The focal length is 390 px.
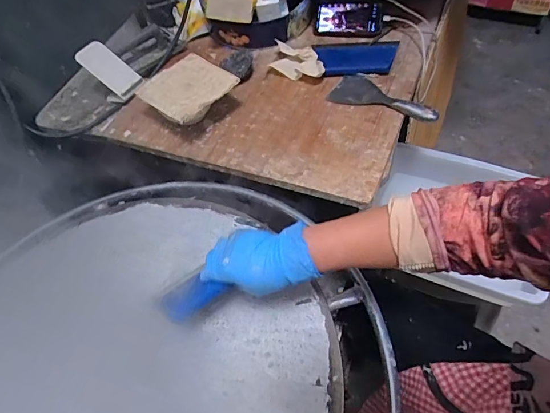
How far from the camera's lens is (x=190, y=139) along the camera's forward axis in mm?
796

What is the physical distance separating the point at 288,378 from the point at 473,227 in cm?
28.6

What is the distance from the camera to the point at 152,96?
2.531 feet

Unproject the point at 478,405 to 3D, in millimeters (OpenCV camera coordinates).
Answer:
(248, 243, 453)

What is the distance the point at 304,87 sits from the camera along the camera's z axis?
33.09 inches

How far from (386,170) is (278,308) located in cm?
32.4

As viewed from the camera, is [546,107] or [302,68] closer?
[302,68]

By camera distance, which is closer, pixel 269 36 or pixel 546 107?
pixel 269 36

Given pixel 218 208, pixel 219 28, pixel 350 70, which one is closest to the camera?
pixel 218 208

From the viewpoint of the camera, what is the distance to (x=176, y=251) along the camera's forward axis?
62.3 cm

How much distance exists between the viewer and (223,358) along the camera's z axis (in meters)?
0.513

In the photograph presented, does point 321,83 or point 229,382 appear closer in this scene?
point 229,382

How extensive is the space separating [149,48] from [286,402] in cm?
85.7

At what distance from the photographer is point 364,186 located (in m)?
0.651

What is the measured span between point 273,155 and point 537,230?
497mm

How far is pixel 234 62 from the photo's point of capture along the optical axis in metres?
0.891

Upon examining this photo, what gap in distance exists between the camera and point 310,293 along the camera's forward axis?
0.537 metres

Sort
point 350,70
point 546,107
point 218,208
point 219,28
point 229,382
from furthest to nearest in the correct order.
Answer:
point 546,107 > point 219,28 > point 350,70 > point 218,208 > point 229,382

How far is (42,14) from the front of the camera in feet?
3.023

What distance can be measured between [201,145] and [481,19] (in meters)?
1.543

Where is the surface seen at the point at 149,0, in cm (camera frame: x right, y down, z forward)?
(-31.1, -52.0, 103.4)

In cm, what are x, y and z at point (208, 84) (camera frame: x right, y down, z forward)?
(-12.3, -23.1, 76.4)

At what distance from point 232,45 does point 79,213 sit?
1.666ft
